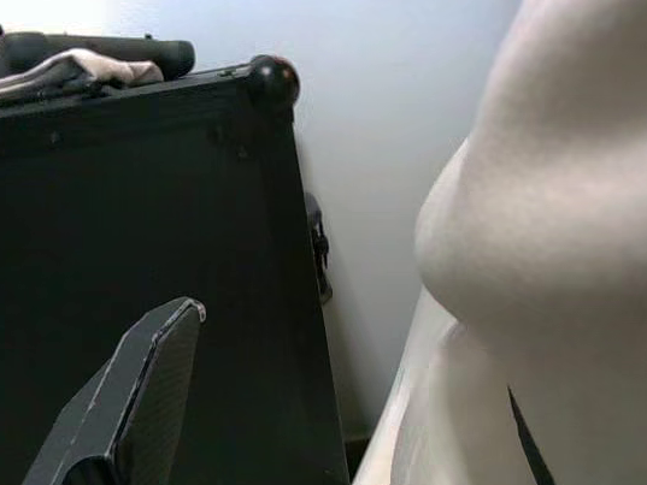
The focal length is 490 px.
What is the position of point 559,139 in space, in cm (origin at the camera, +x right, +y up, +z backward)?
(3.0, 1.3, -6.4)

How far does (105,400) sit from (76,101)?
11.02 inches

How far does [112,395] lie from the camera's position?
76 mm

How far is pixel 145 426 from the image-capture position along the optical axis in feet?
0.247

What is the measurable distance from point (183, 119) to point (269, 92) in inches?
2.42

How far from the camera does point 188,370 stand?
0.312 feet

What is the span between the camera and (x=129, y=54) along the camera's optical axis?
354 mm

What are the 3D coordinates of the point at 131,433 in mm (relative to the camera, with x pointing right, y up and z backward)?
(-28, -28, -72)

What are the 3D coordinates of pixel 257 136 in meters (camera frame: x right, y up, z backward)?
(-0.043, 0.068, -0.318)

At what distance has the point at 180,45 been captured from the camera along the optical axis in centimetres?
39.1

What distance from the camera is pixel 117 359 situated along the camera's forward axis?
0.082 meters

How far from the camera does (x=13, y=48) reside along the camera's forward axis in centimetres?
31.2

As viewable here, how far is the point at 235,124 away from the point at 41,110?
0.118 m

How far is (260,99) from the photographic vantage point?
303 millimetres

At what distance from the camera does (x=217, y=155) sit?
32.0 cm

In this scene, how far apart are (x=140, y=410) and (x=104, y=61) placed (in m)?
0.298
